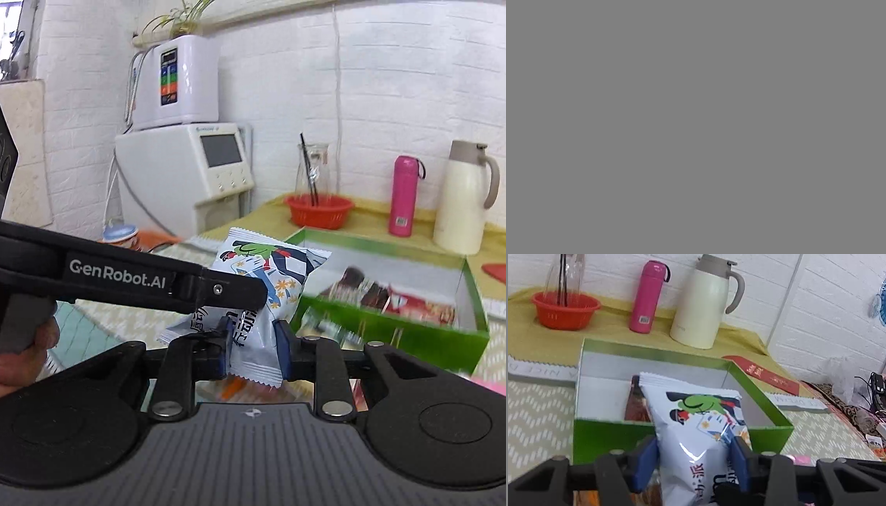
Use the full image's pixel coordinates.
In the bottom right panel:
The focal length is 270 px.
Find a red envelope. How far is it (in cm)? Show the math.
Pixel: (762, 373)
Opposite edges: (723, 356), (799, 390)
Apparent span = √((799 - 723)² + (390 - 356)²) = 83 px
Actual span ≈ 22.7 cm
Distance = focal length · actual span / apparent span = 270 · 22.7 / 83 = 73.8 cm
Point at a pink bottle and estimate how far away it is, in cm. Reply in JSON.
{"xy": [646, 298], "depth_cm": 68.2}
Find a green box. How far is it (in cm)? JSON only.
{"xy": [609, 440], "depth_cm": 25.2}
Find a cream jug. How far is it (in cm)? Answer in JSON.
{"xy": [704, 303], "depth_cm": 70.1}
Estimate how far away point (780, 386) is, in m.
0.671
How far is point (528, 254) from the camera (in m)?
0.574
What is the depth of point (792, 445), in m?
0.438
